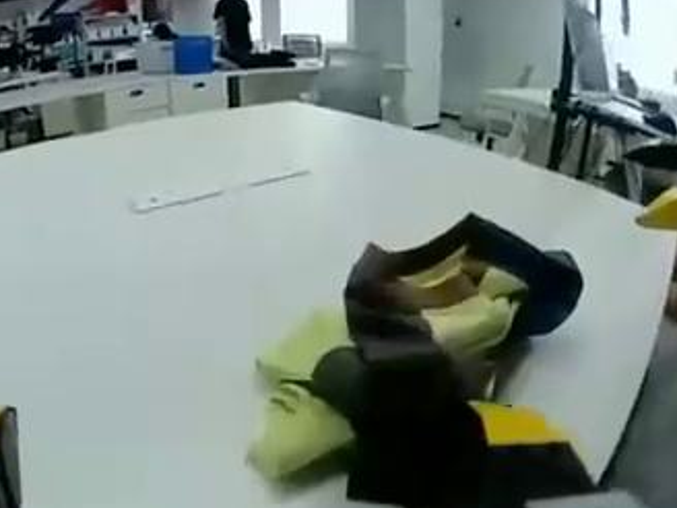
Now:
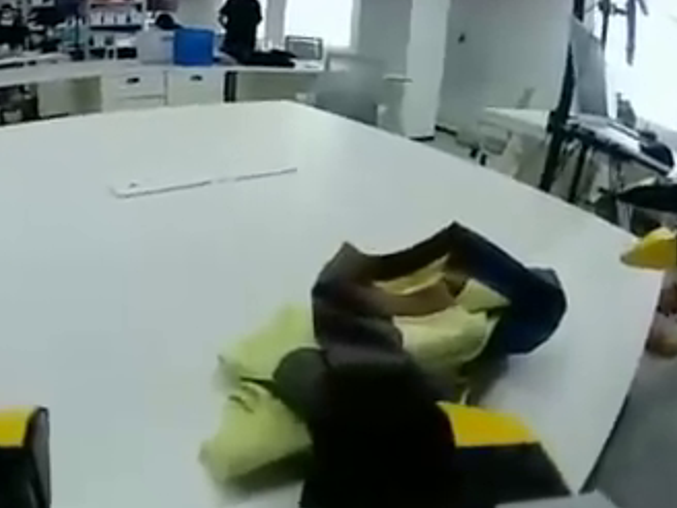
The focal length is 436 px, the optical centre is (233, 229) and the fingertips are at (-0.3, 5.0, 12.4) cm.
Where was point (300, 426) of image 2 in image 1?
[342, 422]
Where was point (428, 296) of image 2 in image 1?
[451, 287]
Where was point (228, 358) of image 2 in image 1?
[265, 362]
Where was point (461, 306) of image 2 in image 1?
[483, 294]
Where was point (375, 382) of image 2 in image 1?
[410, 374]
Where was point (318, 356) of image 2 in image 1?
[355, 353]
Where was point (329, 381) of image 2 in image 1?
[367, 376]
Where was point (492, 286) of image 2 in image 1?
[510, 271]
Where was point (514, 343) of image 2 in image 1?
[536, 325]
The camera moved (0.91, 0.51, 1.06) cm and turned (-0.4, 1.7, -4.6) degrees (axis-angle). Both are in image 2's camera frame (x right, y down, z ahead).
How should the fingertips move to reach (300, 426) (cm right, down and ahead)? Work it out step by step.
Same point in image 1: (342, 422)
Lens distortion: too large to triangulate
Depth ≈ 21.5 cm
Right of the camera ≈ 3.6 cm
Down from the camera ≈ 10.6 cm
From the fingertips = (right, down, depth) − fingertips = (3.6, 10.6, 21.5) − (-0.3, 5.0, 12.4) = (3.9, 5.6, 9.1) cm
Between the fingers? no
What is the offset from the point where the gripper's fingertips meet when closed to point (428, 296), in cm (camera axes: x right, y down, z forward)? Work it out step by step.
Same point in image 1: (451, 287)
Lens distortion: too large to triangulate
Depth ≈ 24.8 cm
Right of the camera ≈ 12.0 cm
Down from the camera ≈ 4.1 cm
From the fingertips = (right, down, depth) − fingertips = (12.0, 4.1, 24.8) − (-0.3, 5.0, 12.4) = (12.3, -0.9, 12.4) cm
Between the fingers? no
